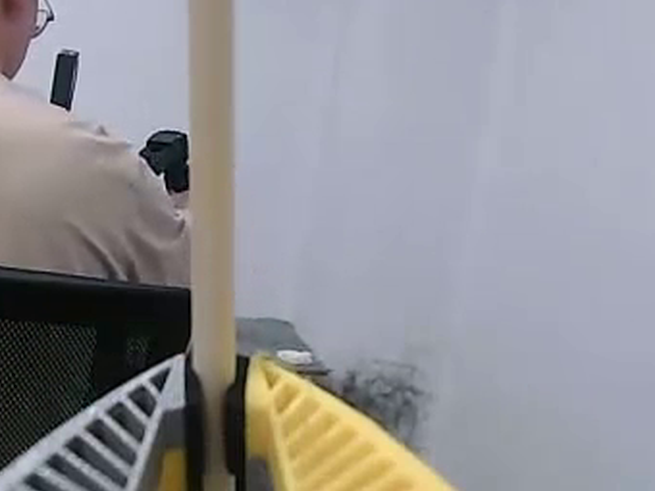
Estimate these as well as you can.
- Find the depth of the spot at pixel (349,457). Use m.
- about 0.11 meters
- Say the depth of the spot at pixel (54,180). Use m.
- about 0.73 meters
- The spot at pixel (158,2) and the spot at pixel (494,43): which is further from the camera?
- the spot at pixel (158,2)
